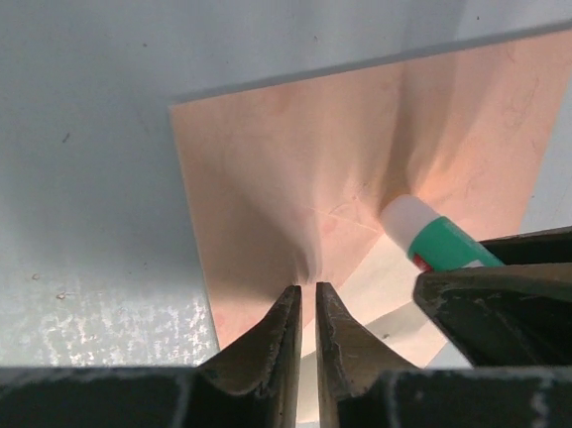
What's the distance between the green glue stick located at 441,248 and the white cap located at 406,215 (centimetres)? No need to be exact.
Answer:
2 cm
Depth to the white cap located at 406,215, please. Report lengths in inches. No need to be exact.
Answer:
6 in
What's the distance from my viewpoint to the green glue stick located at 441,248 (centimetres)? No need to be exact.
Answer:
13 cm
